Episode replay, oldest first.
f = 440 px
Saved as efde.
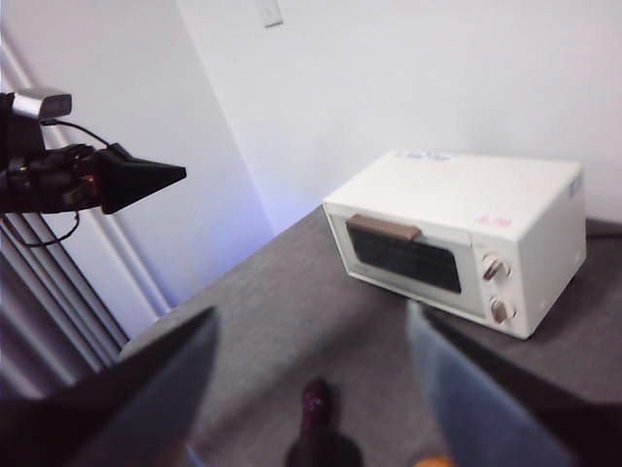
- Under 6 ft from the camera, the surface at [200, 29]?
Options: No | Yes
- Yes
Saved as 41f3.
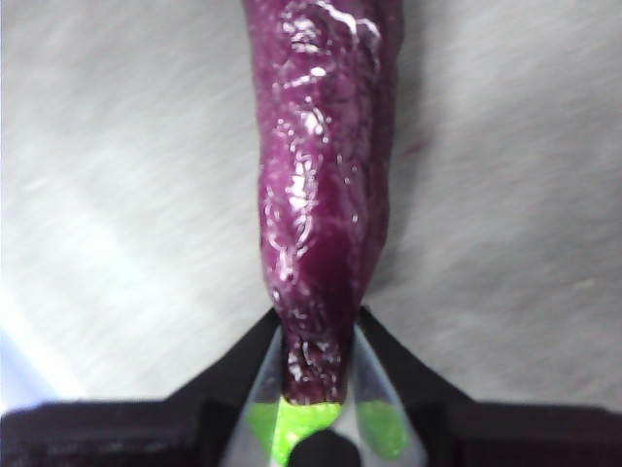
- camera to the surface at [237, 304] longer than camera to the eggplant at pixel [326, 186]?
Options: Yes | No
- Yes
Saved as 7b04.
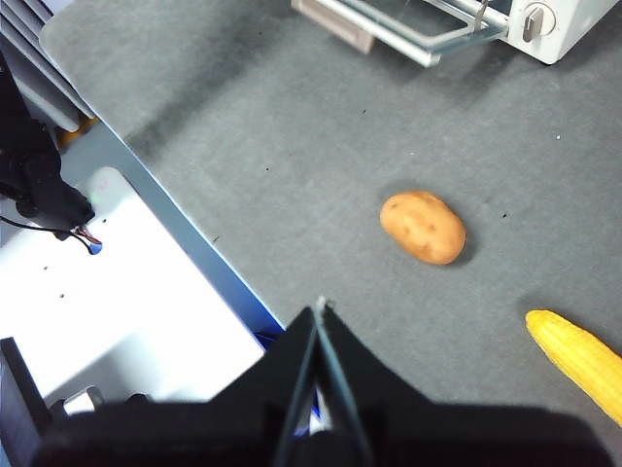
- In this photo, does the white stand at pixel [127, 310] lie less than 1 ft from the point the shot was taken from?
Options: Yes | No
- No
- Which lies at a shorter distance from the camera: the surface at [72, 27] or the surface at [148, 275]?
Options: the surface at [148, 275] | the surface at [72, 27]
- the surface at [148, 275]
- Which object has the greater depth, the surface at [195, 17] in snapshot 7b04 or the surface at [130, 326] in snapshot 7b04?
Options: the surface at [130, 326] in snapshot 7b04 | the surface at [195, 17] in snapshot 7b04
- the surface at [195, 17] in snapshot 7b04
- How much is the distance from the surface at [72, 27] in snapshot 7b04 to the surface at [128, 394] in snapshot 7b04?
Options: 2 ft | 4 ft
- 2 ft
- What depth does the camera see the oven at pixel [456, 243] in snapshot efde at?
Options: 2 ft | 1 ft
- 2 ft
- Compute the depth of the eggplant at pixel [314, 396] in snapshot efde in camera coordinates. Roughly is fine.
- 2 ft
